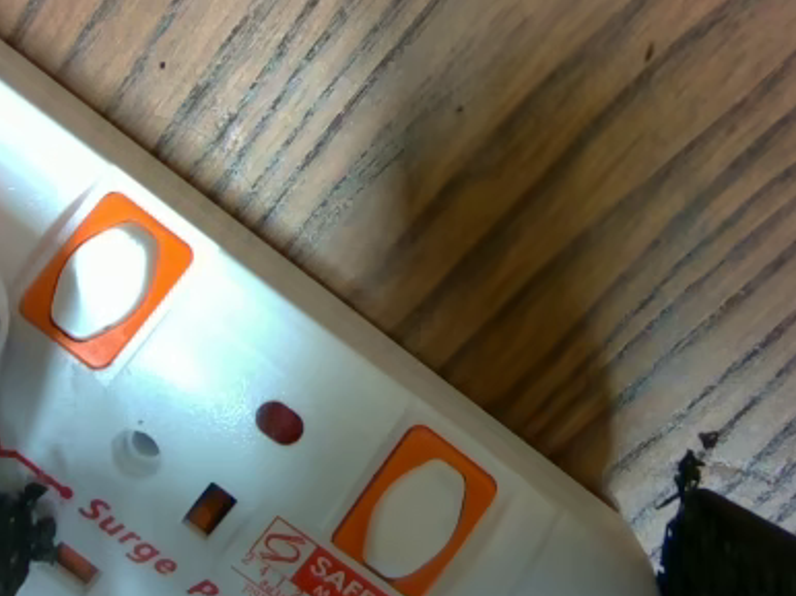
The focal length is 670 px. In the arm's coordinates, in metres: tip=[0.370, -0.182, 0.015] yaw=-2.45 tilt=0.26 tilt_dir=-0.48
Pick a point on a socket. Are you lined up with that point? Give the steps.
Socket: pixel (316, 429)
Going straight down, the gripper lands at: (347, 527)
Gap right in the image ≈ -0.005 m
Gap up in the image ≈ 0.013 m
Image right, in the arm's axes = (cos(yaw), sin(yaw)) = (cos(-2.45), sin(-2.45)) = (-0.770, -0.638)
Image up, in the arm's axes = (-sin(yaw), cos(yaw)) = (0.638, -0.770)
Move = gap right * image right + gap up * image up = -0.005 * (-0.770, -0.638) + 0.013 * (0.638, -0.770) = (0.012, -0.007) m
Goal = tip + move = (0.370, -0.182) + (0.012, -0.007) = (0.382, -0.189) m
Distance to move = sqrt(0.012^2 + (-0.007)^2) = 0.014 m
Lined up (within 0.02 m)? 0.014 < 0.02, so yes
